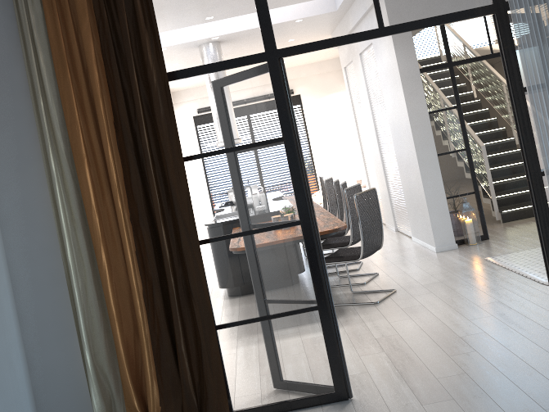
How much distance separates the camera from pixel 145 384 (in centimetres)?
415

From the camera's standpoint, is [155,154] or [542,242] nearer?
[155,154]

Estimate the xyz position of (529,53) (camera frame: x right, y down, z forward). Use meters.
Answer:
(1.44, -0.86, 4.16)

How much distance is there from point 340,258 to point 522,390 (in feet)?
9.35

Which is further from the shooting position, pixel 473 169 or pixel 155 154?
pixel 473 169

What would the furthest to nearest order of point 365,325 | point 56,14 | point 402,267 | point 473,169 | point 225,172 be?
point 473,169 > point 402,267 > point 365,325 > point 225,172 > point 56,14

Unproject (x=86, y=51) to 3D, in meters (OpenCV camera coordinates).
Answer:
(-1.06, -0.87, 3.99)

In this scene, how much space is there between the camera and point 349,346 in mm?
5614

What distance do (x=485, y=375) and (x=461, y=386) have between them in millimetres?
199

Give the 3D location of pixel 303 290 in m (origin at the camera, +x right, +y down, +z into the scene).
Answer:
(0.17, 0.50, 4.45)

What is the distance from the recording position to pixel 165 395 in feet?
13.5

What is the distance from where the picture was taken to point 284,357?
14.7 ft

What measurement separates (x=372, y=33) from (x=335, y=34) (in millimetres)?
224

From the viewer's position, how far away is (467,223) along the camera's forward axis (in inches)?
342

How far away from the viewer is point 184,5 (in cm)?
430

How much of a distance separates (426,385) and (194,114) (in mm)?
2138

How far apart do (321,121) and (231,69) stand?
12.7m

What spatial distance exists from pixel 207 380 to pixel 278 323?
63cm

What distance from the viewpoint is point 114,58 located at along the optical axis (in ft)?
13.1

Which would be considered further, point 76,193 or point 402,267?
point 402,267

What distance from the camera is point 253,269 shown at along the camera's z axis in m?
4.43

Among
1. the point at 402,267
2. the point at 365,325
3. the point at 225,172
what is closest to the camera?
the point at 225,172

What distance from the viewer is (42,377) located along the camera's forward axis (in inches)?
166
